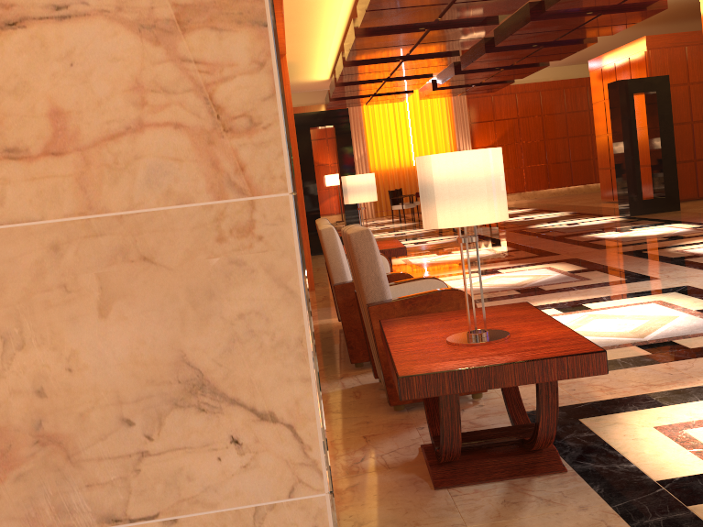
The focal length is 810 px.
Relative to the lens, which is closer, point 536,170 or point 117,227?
point 117,227

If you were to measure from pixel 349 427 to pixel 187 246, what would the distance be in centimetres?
264

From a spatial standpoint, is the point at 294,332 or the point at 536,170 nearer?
the point at 294,332

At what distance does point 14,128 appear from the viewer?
59.8 inches

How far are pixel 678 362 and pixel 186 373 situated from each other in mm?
3606

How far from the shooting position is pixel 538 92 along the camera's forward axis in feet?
85.2

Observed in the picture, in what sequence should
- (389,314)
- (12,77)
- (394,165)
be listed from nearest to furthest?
(12,77) → (389,314) → (394,165)

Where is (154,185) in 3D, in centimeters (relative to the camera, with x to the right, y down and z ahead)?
(-37, -15, 155)

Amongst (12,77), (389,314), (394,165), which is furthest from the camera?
(394,165)

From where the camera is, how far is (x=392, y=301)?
13.5 ft

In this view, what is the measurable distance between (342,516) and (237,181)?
5.91ft

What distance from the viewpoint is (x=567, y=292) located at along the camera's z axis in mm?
7218

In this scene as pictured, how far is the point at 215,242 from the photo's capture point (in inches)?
61.6

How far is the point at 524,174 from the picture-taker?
26179 mm

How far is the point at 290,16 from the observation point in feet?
46.0

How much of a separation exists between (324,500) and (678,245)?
9018mm

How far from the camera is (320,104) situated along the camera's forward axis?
25.6 metres

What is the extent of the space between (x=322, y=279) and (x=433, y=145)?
16.1 meters

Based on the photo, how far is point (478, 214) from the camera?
298 centimetres

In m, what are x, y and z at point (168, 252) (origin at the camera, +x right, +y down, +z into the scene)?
(-0.35, -0.02, 1.56)

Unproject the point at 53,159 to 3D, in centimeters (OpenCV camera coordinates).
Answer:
(-55, -19, 153)

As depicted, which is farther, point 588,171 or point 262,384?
point 588,171

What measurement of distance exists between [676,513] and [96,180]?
7.02 ft
